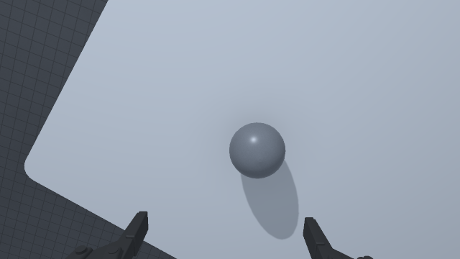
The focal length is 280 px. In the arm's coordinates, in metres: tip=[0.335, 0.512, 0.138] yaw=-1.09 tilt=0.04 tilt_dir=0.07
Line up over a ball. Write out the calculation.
Ball: pixel (257, 150)
Where the gripper would land: (226, 178)
Gap right in the picture ≈ 0.019 m
Gap up in the picture ≈ 0.039 m
Picture right, in the arm's axes = (cos(yaw), sin(yaw)) = (cos(-1.09), sin(-1.09)) = (0.462, -0.887)
Picture up, in the arm's axes = (-sin(yaw), cos(yaw)) = (0.887, 0.462)
Move = gap right · picture right + gap up · picture up = 0.019 · (0.462, -0.887) + 0.039 · (0.887, 0.462) = (0.043, 0.001) m
New position = tip + move = (0.335, 0.512) + (0.043, 0.001) = (0.378, 0.513) m
Length of the move = √(0.043² + 0.001²) = 0.043 m
Lined up before moving (within 0.02 m)? 0.043 ≥ 0.02, so no
